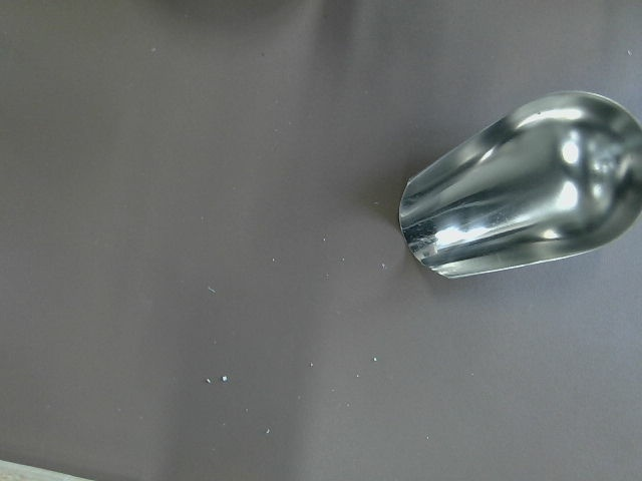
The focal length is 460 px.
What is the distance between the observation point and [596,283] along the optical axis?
312mm

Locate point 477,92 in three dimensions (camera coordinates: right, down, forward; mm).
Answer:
(108, -102, 322)

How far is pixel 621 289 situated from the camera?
311mm

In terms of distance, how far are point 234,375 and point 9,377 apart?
15.6 cm

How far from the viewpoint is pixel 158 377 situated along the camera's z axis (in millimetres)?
316

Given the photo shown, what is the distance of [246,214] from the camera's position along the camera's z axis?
321 mm

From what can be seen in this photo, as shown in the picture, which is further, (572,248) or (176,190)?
(176,190)

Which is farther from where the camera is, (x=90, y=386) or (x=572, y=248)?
(x=90, y=386)

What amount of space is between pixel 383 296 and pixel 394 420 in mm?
83

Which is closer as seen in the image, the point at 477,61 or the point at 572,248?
the point at 572,248

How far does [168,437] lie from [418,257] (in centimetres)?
20.9

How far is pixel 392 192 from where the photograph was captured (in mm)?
320

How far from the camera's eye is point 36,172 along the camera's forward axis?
327 mm

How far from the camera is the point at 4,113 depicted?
1.085 feet

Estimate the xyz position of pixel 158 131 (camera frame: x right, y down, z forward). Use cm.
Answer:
(-11.5, -7.6, 32.7)

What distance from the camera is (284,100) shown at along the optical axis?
32.6 centimetres

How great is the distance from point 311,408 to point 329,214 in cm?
13.1

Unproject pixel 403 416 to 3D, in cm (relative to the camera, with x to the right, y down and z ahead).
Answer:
(5.4, 11.8, 30.9)

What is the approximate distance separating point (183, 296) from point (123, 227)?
0.063 metres

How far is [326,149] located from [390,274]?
0.097m

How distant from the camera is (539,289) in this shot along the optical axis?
1.025ft
